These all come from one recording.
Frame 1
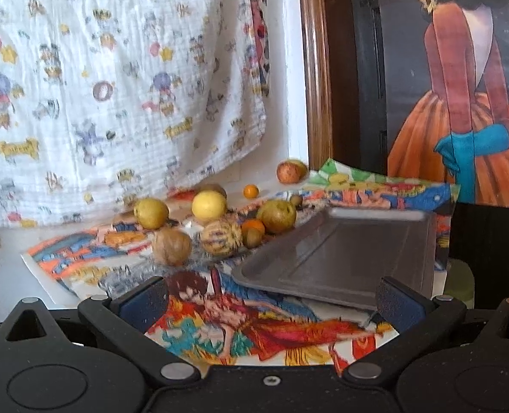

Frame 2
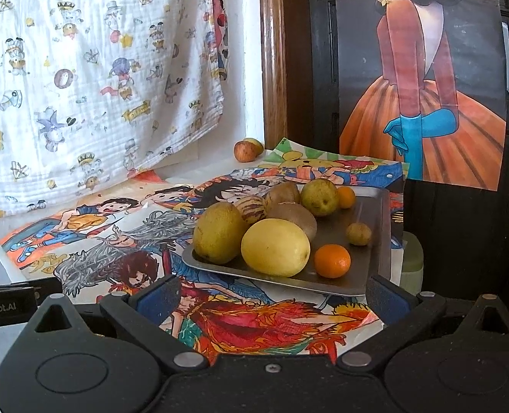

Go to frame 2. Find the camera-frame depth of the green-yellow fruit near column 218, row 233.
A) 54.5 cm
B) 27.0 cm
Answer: B) 27.0 cm
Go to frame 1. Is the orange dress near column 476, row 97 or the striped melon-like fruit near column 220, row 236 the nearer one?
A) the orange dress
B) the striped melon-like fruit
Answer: B) the striped melon-like fruit
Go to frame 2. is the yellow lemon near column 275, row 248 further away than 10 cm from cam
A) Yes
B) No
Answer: A) Yes
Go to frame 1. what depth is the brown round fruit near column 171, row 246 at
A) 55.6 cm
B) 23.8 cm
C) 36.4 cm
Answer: C) 36.4 cm
